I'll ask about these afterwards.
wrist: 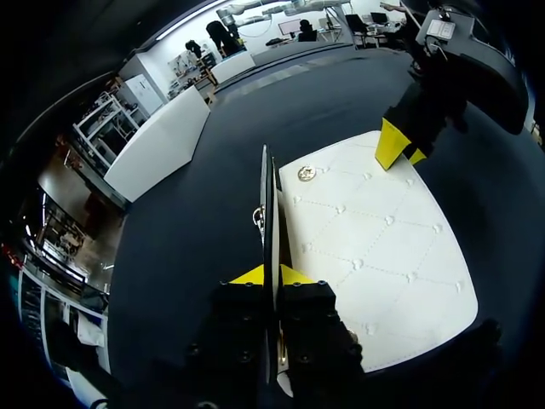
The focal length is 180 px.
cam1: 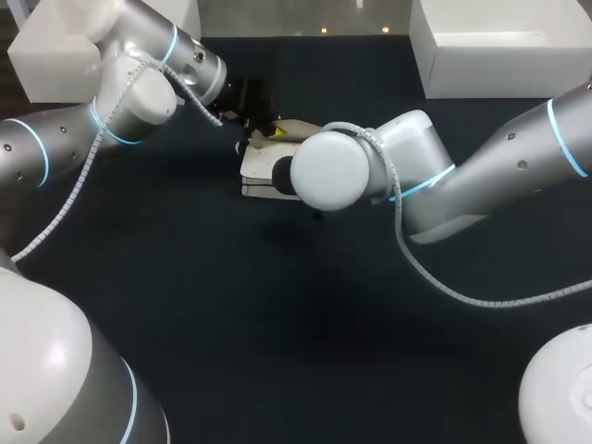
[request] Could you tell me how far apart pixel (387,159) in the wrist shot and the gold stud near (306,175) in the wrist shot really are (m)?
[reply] 0.085
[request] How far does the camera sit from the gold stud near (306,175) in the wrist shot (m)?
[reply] 0.184
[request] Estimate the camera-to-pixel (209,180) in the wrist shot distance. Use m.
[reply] 0.346
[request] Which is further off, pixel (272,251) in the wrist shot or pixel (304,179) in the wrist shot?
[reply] pixel (304,179) in the wrist shot
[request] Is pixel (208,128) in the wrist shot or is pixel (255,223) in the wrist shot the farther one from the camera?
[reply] pixel (208,128) in the wrist shot
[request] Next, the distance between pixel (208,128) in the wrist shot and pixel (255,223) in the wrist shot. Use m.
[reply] 0.456
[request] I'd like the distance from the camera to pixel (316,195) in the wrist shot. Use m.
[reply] 0.166
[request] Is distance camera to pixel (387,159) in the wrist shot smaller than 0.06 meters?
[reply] nope
